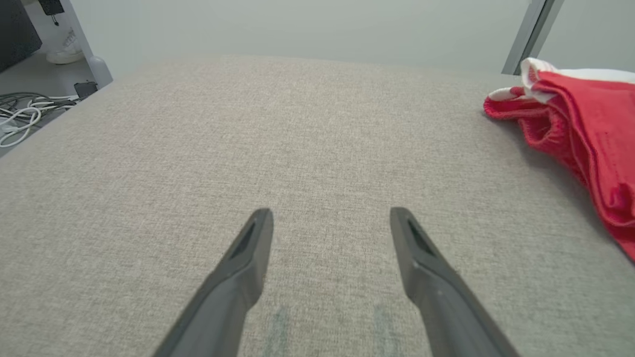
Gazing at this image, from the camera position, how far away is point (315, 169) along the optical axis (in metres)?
0.212

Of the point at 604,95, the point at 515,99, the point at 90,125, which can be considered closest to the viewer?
the point at 604,95

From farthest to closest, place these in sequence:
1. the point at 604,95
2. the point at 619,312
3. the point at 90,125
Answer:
the point at 90,125 → the point at 604,95 → the point at 619,312

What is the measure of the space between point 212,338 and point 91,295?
133mm

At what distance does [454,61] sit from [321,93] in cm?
48.6

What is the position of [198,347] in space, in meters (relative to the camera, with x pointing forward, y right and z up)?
(0.059, -0.024, -0.034)

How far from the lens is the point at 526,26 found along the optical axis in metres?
0.585

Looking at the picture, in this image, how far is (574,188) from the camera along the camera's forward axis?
0.628ft

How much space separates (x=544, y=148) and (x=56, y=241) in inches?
12.56

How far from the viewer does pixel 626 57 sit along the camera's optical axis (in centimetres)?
57.8

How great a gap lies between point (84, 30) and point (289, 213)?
2.819 ft

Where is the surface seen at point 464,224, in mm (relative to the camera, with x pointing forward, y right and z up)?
(173, 89, -28)

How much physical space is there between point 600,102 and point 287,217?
211 millimetres

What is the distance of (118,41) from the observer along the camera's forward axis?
74.5 cm

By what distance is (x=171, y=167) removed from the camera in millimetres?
221

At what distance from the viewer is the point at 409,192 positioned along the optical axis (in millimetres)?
193

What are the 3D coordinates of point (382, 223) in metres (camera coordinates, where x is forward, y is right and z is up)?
(0.175, 0.039, -0.027)

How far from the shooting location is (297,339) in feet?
0.434

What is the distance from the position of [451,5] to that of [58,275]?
0.705m

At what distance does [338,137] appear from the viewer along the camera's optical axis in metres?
0.240

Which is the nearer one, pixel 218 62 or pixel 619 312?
pixel 619 312

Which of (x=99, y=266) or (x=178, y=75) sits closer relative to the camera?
(x=99, y=266)

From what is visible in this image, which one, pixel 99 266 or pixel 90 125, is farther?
pixel 90 125
